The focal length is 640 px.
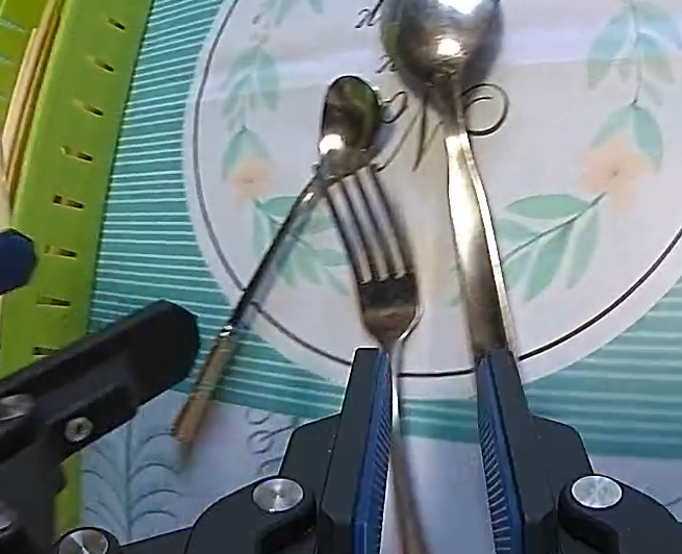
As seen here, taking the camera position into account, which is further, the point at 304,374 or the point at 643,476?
the point at 304,374

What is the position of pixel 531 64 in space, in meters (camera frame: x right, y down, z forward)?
(0.056, -0.064, 0.179)

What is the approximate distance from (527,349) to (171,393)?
133 mm

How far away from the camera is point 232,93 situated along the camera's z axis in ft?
0.781

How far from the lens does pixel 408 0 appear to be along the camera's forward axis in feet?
0.644

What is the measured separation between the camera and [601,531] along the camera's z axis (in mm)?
71

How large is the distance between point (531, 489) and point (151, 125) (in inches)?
8.98

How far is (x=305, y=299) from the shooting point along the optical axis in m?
0.208

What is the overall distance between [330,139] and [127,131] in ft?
0.372

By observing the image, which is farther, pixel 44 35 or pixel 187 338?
pixel 44 35

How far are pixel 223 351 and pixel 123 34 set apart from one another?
149mm

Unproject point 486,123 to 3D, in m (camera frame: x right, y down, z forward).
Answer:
(0.043, -0.046, 0.185)

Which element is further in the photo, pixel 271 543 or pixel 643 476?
pixel 643 476

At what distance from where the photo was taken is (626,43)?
164 mm

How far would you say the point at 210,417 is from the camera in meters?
0.223

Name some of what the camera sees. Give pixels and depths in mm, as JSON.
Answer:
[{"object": "large spoon", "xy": [450, 16], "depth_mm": 184}, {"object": "small spoon", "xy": [345, 131], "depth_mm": 199}, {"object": "fork", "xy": [387, 298], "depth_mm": 191}]

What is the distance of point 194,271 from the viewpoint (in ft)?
0.771

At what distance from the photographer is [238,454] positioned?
215 mm
